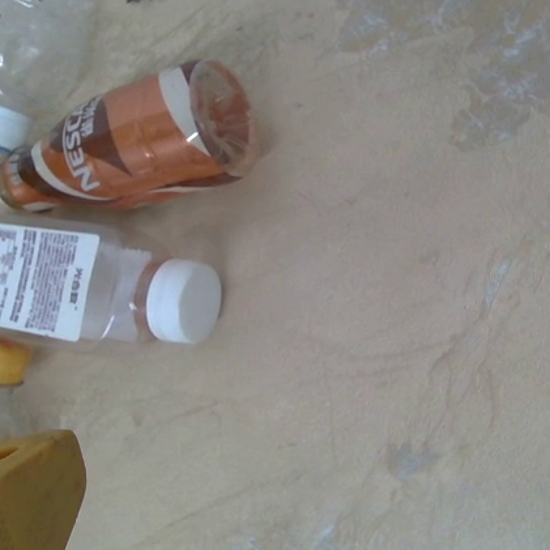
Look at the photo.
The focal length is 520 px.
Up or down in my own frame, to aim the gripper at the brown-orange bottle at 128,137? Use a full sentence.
In the end effector's frame, the vertical direction toward the brown-orange bottle at 128,137 is up.

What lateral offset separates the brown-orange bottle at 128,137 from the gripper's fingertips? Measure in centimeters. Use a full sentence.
The left/right gap between the gripper fingers and the brown-orange bottle at 128,137 measures 9 centimeters left.

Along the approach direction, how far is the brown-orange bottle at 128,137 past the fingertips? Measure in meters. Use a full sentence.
The along-axis distance from the fingertips to the brown-orange bottle at 128,137 works out to 0.16 meters.

